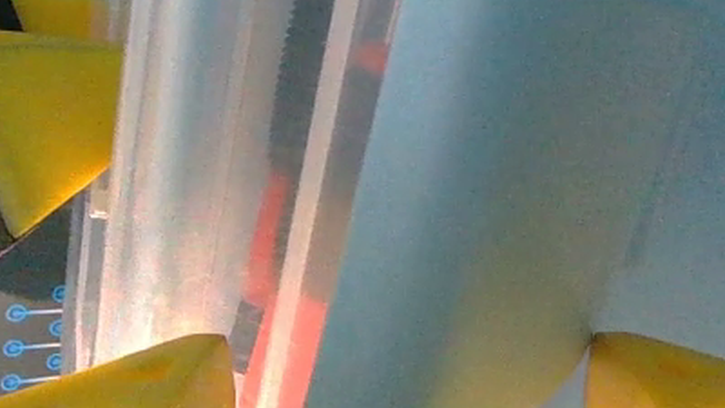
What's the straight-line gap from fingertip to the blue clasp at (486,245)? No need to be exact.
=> 3cm.
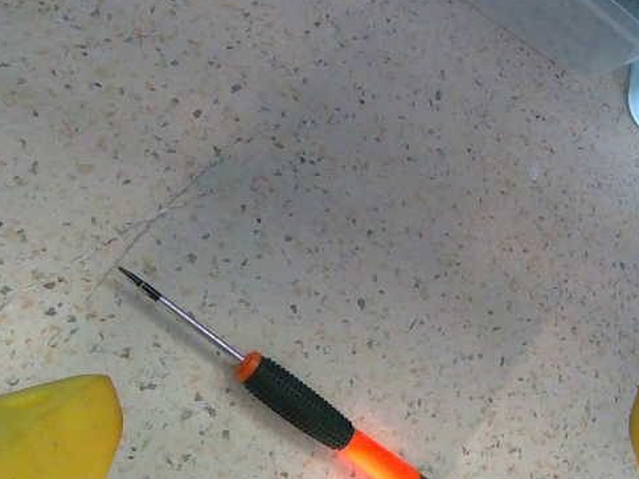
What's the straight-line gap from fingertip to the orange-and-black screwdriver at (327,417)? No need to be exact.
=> 9cm.
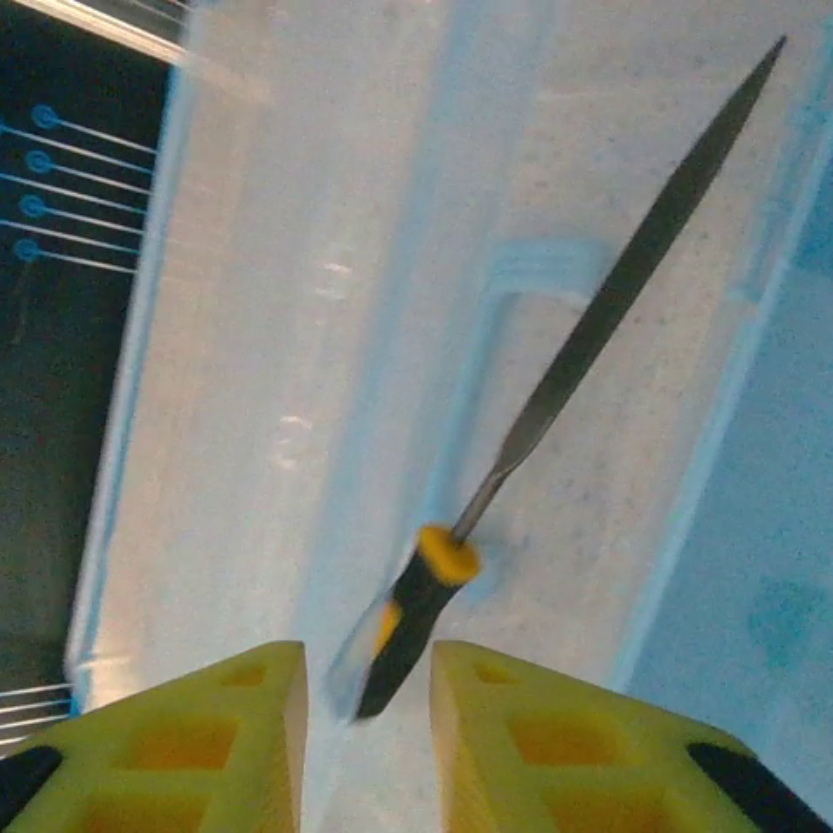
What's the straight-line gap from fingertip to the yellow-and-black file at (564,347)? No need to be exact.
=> 8cm.
